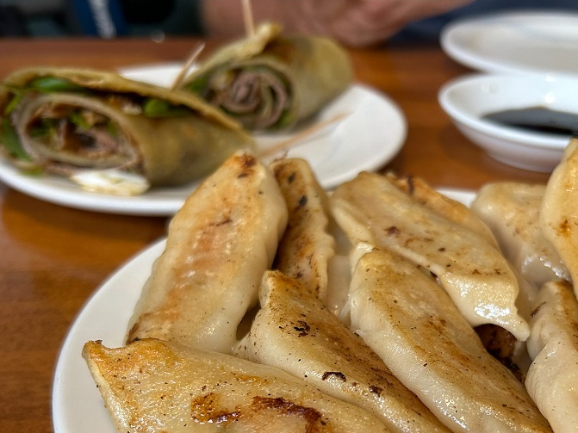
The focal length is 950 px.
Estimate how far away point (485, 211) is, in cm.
28.7
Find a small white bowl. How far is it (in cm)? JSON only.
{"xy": [554, 99], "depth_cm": 41.3}
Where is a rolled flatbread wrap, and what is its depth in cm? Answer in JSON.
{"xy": [107, 125], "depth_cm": 37.2}
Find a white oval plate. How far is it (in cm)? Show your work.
Pixel: (320, 149)
Endpoints: (6, 184), (405, 128)
Apparent size = sqrt((405 - 6)**2 + (184 - 128)**2) = 403 px
True size ~ 16.2 cm
Distance = focal length * true size / apparent size = 950 * 16.2 / 403 = 38.2 cm
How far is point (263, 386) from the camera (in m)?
0.23
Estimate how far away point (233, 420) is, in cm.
22.6
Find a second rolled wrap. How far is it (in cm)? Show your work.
Pixel: (272, 77)
Endpoints: (181, 87), (350, 70)
Apparent size = sqrt((350 - 181)**2 + (87 - 70)**2) = 170 px
True size ~ 7.6 cm
Distance = focal length * true size / apparent size = 950 * 7.6 / 170 = 42.5 cm
